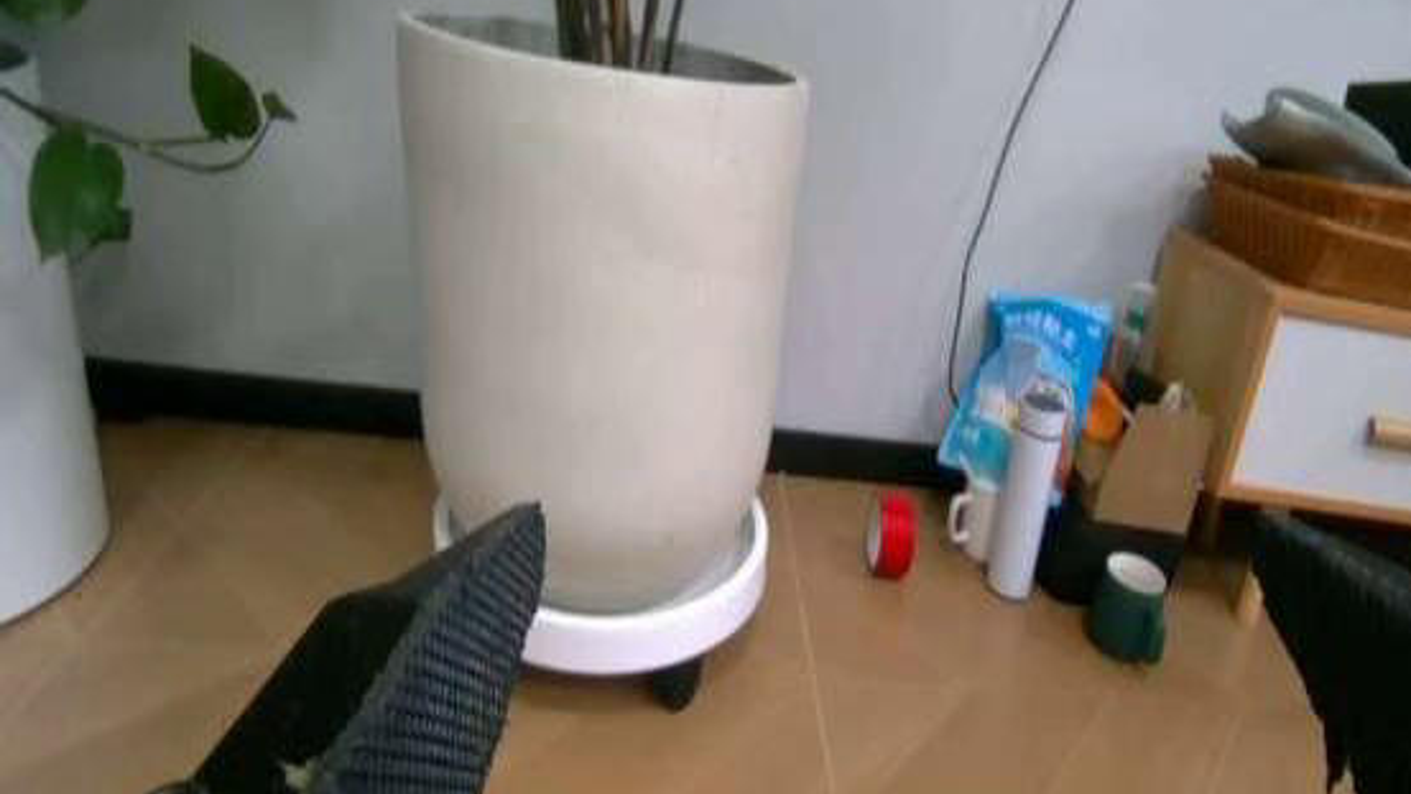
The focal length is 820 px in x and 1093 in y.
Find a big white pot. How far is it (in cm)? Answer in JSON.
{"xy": [603, 210], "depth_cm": 69.6}
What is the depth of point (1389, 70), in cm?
130.1
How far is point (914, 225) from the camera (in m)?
1.292
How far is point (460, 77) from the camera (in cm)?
68.1
